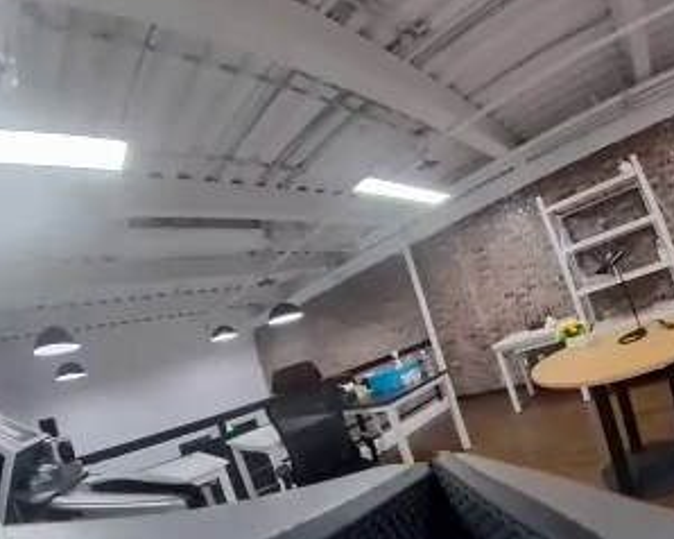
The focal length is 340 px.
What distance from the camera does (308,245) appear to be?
5.272 metres

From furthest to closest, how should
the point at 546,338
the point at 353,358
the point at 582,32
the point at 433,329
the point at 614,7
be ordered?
the point at 353,358 → the point at 433,329 → the point at 546,338 → the point at 582,32 → the point at 614,7

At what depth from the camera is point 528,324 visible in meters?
3.536

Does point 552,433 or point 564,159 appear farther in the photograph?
point 564,159

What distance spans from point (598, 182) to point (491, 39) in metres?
1.981

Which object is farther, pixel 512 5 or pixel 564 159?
pixel 564 159

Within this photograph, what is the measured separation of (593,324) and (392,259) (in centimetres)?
303.1

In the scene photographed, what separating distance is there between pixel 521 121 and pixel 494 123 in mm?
391

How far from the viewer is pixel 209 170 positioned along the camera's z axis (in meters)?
3.050

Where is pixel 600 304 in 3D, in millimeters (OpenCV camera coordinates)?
(2739, 373, 2882)

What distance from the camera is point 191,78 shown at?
6.621 ft

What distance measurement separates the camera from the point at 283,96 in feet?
7.779

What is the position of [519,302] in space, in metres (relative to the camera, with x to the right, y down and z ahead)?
(2.128, 0.394, 3.632)

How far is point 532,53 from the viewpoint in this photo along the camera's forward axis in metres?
2.190

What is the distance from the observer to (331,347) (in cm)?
642.6

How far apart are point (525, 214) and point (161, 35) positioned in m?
3.712

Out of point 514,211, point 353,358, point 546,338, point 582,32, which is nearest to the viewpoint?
point 582,32

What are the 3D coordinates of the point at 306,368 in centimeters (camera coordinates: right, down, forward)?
(-22.8, 68.5, 240.8)

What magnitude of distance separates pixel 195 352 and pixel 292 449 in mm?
5212

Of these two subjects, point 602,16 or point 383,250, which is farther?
point 383,250

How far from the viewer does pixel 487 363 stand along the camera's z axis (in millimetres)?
3999

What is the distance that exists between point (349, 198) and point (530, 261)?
230.4 cm

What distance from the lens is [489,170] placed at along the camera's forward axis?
3.357 m
